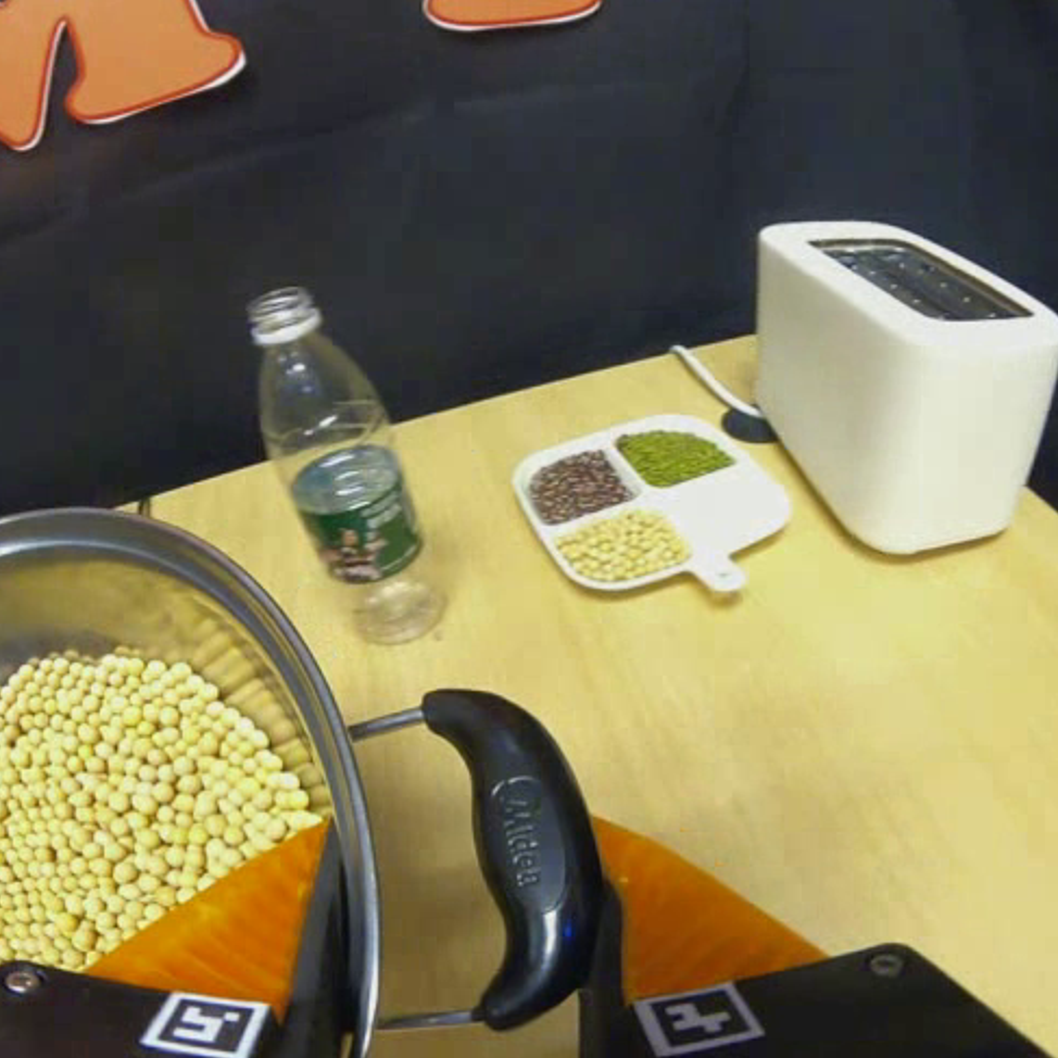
Query: I need the width of the small bottle @ [324, 418]. Round it.
Result: Roughly 5 cm.
Query: Kindly provide the distance between the white toaster @ [904, 346] and the small bottle @ [324, 418]. Round it.
Result: I get 28 cm.
Query: What's the distance from my viewpoint to the small bottle @ [324, 418]? Round it.
Result: Estimated at 30 cm.
Query: depth of the white toaster @ [904, 346]
Round it.
Result: Somewhere near 28 cm.
